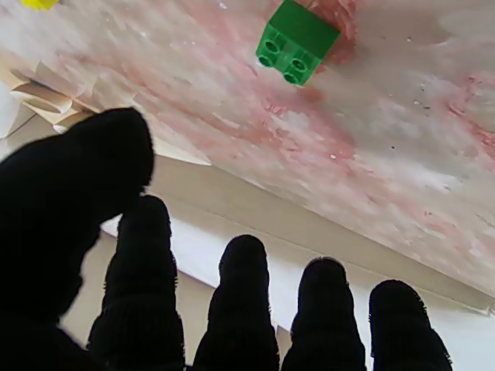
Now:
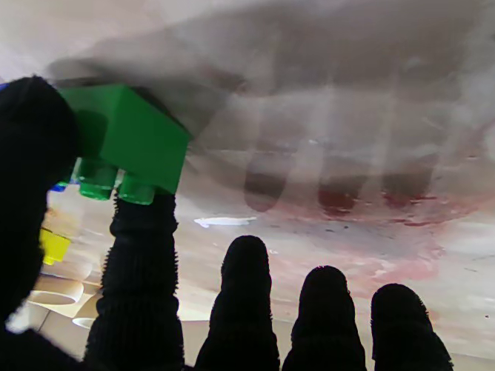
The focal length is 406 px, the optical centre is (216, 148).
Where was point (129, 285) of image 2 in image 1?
on the gripper
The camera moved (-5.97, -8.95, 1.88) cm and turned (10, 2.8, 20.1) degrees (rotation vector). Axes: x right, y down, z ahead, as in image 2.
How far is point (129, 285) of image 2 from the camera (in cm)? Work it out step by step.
Same point in image 1: it moves with the camera, so can't triangulate
Depth by eye ≈ 12.0 cm
